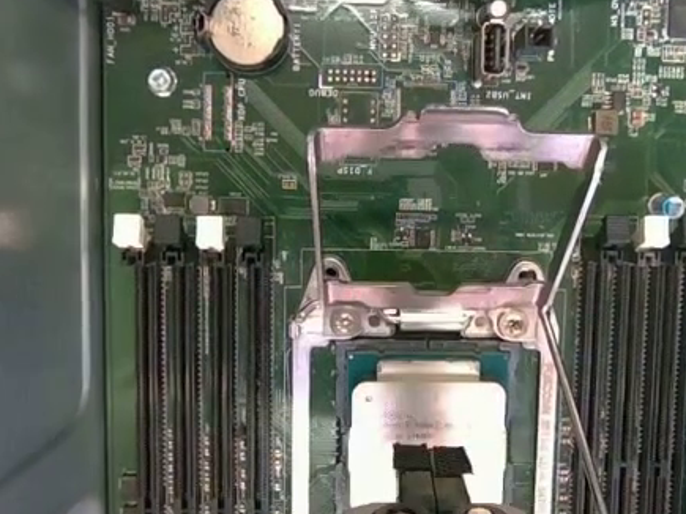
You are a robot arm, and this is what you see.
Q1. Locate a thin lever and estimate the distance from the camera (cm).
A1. column 568, row 393, 17.9 centimeters

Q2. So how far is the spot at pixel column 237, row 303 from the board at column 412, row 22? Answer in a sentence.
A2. My estimate is 9.3 centimeters.

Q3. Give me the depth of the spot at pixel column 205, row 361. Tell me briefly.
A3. Around 18.2 centimeters.

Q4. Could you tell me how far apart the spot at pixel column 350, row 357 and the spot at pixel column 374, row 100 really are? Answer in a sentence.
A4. That's roughly 7.2 centimeters.

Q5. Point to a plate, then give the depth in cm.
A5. column 436, row 137, 17.1 centimeters

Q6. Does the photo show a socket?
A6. Yes

